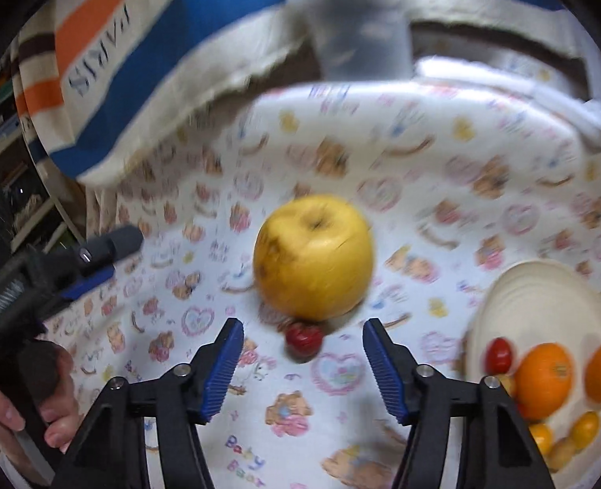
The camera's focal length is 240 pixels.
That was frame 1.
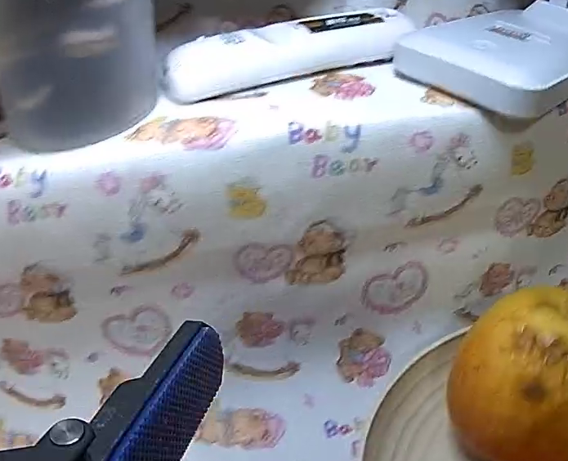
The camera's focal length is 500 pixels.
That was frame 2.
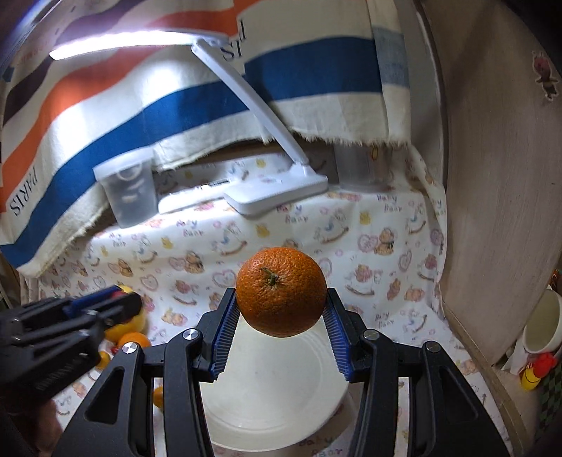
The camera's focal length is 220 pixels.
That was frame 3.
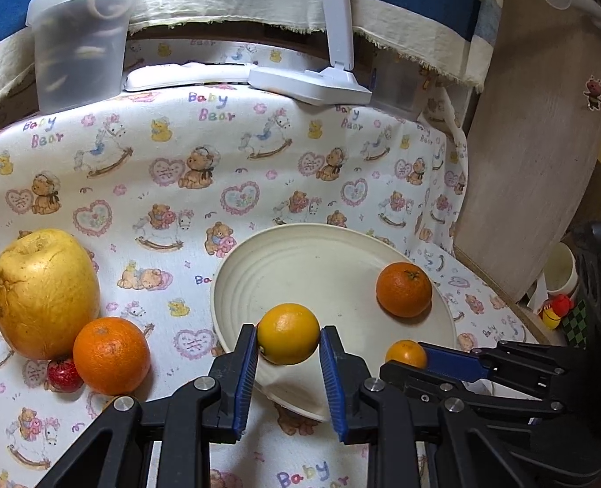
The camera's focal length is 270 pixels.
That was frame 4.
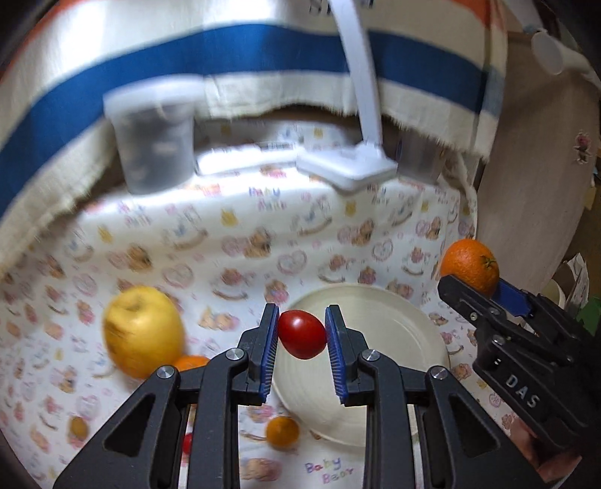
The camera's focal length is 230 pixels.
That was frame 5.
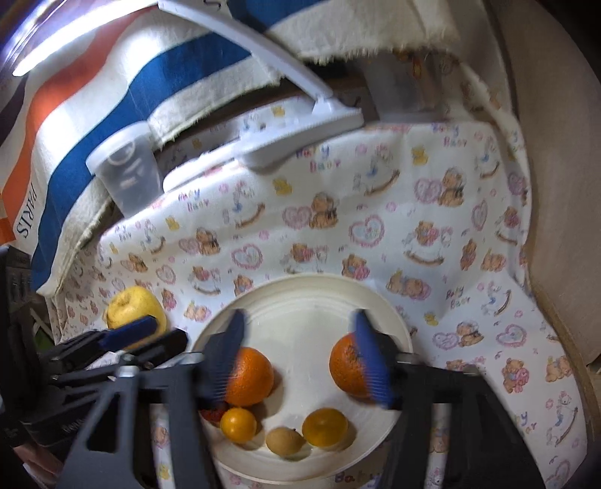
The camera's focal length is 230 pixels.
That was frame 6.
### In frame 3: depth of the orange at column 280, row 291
9.6 centimetres

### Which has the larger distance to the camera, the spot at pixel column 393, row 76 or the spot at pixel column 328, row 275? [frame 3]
The spot at pixel column 328, row 275

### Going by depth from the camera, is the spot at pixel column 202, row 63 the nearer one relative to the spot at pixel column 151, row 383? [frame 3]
No

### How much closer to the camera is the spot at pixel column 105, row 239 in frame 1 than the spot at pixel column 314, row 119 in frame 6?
9.4 centimetres

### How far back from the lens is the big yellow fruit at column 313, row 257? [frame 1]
13.9 centimetres

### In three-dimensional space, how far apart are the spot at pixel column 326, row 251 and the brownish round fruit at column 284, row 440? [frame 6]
18.2 centimetres

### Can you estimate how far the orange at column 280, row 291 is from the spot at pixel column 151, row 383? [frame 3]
7.2 centimetres

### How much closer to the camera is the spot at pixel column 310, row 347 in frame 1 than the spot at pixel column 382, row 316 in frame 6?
2.8 centimetres

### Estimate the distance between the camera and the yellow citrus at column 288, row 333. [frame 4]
11.0 centimetres

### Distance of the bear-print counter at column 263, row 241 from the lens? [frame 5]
24.0 centimetres

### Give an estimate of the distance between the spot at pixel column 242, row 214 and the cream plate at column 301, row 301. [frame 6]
10.6 centimetres

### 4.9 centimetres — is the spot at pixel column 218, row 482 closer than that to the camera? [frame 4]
No

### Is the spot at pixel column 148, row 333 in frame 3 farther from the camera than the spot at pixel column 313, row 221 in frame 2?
Yes

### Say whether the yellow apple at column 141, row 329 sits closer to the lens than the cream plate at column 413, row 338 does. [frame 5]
Yes

